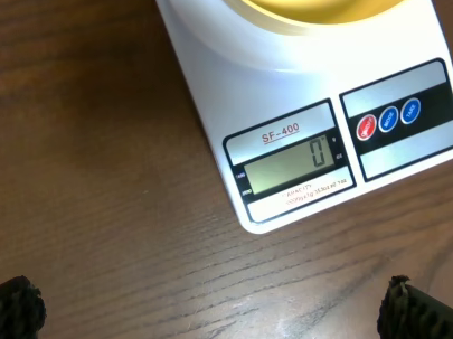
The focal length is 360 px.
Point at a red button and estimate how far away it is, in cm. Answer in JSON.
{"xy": [367, 123], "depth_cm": 21.3}
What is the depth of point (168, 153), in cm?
22.6
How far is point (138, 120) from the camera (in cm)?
22.5
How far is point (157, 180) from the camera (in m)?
0.226
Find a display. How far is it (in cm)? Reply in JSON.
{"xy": [305, 158], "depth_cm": 21.2}
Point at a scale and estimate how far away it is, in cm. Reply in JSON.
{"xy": [330, 110], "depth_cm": 21.0}
